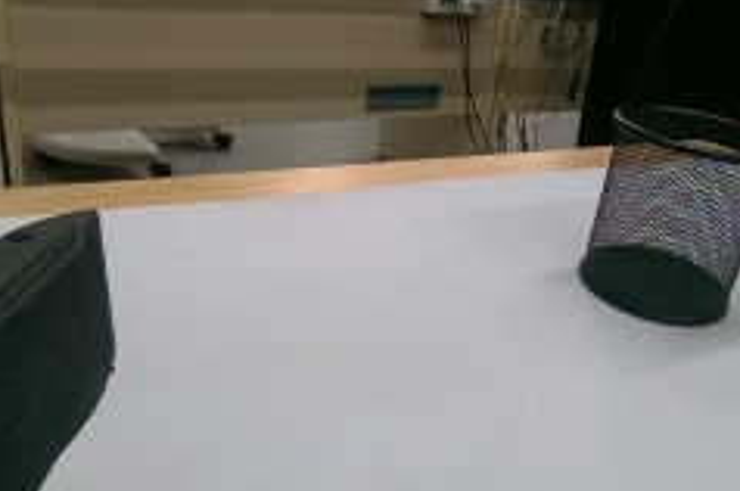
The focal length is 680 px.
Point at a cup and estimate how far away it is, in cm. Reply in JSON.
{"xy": [694, 166], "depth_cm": 32.6}
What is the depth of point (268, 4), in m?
1.471
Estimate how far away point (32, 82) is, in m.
1.349
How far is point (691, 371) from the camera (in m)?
0.323
